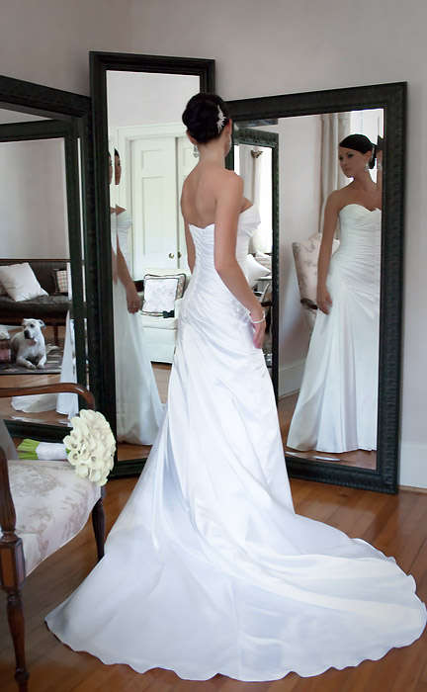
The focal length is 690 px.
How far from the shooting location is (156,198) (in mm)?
3658

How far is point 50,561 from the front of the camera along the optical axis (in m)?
2.85

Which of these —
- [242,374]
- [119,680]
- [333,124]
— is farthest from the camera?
[333,124]

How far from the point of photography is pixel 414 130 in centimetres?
340

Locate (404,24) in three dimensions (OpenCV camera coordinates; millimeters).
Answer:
(935, -1573, 3371)

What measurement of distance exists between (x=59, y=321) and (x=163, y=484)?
1.24 m

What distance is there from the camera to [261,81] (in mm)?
3730

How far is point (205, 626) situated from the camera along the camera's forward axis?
7.35ft

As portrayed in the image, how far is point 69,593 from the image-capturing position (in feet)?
8.51

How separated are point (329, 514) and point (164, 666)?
1.38 metres

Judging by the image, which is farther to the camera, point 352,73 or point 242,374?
point 352,73

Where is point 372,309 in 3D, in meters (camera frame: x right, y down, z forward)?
(0.82, -0.19, 3.55)

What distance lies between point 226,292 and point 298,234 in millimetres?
1165

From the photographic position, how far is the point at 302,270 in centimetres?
372

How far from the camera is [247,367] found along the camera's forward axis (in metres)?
2.68

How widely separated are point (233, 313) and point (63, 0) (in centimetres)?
201

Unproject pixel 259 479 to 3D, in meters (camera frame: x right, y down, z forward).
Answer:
(0.18, 0.51, 2.63)

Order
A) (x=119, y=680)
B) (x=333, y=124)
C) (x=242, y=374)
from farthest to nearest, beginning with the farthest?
1. (x=333, y=124)
2. (x=242, y=374)
3. (x=119, y=680)

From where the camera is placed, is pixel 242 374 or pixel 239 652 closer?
pixel 239 652

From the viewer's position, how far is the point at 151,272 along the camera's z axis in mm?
3666

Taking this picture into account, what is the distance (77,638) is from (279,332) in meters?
2.01

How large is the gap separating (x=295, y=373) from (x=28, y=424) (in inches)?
56.9

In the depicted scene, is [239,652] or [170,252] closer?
[239,652]
